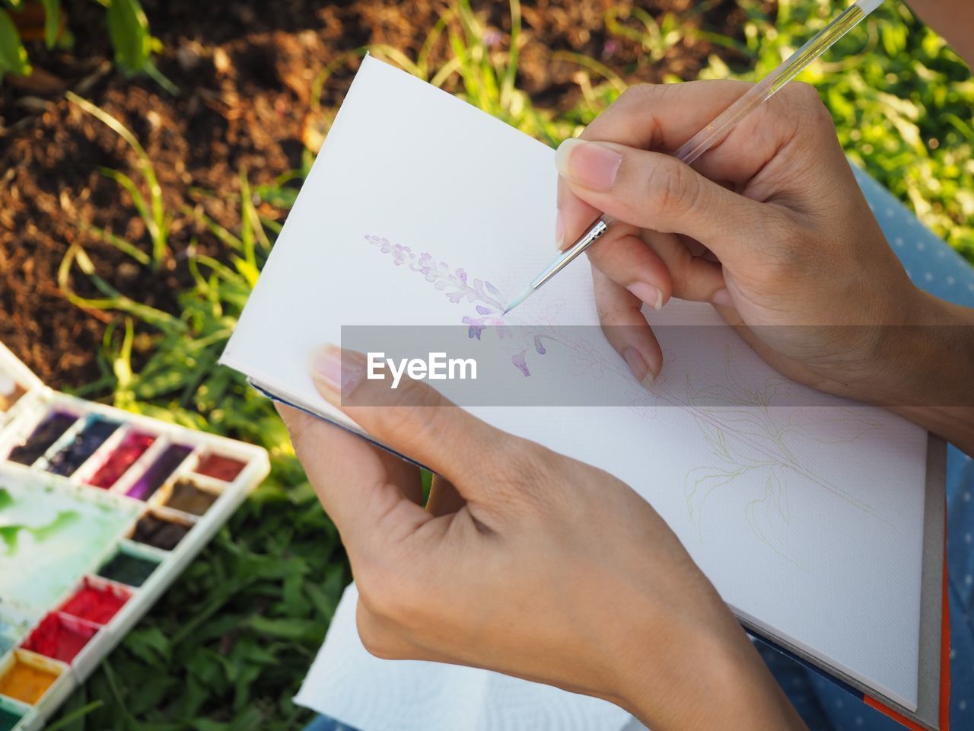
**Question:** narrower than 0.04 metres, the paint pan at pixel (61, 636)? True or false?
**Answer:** True

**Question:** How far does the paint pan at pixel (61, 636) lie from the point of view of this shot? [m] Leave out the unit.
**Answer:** 0.411

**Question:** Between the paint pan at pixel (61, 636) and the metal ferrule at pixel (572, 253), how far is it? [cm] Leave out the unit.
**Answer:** 21.3

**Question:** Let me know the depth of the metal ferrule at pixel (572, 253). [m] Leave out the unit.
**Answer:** 0.319

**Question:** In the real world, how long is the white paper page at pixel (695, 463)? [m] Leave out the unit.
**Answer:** 0.177

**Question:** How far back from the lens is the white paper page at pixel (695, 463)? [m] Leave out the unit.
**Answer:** 0.308

